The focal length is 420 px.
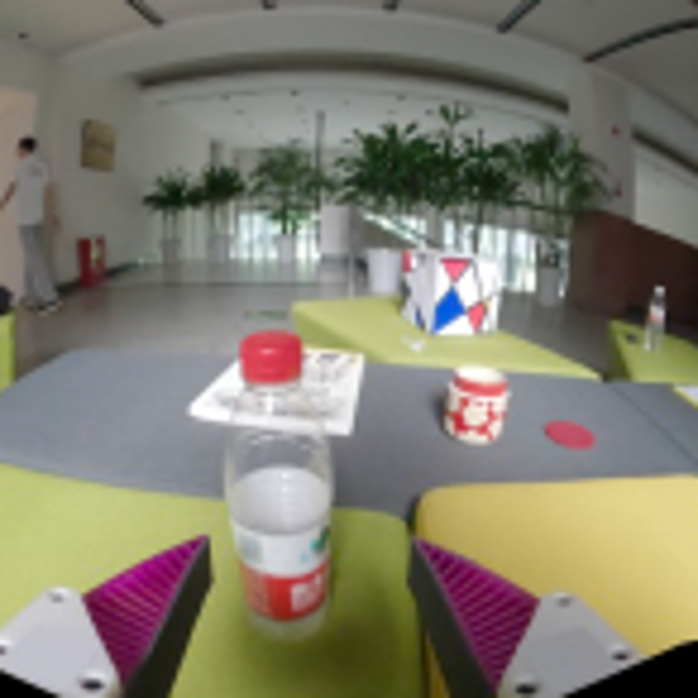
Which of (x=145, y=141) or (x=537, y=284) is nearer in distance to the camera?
(x=537, y=284)

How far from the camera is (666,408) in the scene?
726mm

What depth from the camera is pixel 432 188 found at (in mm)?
3740

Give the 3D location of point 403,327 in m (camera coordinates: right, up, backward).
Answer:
(0.153, 0.061, -1.157)

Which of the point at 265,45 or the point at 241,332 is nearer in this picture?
the point at 241,332

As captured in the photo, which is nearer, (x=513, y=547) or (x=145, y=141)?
(x=513, y=547)

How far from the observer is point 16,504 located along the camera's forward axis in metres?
0.339

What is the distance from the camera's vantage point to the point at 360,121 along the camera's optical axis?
6990 millimetres

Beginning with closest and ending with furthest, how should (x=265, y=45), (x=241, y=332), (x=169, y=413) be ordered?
(x=169, y=413)
(x=241, y=332)
(x=265, y=45)

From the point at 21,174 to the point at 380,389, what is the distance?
175.90 inches

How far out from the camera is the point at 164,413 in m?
0.600

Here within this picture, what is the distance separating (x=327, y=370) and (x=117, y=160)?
576.1cm

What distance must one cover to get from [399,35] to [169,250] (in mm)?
4544

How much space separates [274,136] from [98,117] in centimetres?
391.3

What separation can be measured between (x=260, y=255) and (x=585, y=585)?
22.835 feet

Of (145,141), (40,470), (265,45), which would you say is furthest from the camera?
(145,141)

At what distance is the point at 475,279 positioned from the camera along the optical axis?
42.11 inches

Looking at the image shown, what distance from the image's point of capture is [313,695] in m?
0.206

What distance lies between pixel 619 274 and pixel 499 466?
4.783m

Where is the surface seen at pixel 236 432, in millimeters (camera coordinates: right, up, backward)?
(-60, -44, -215)

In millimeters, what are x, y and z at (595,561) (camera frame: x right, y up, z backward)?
(232, -185, -294)

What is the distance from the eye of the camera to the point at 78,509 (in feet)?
1.184

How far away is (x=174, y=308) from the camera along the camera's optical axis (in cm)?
318.2
